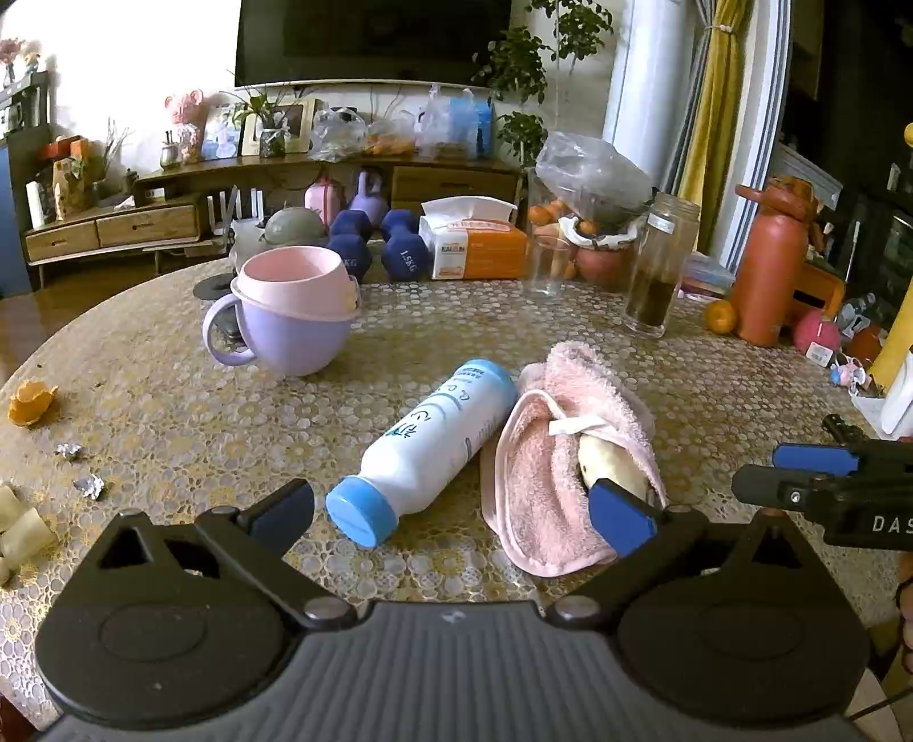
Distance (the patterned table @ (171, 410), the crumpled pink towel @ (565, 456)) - 0.313 meters.
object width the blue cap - 0.039 meters.
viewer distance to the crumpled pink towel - 0.257 meters.
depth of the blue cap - 0.208 meters.
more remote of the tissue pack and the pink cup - The tissue pack.
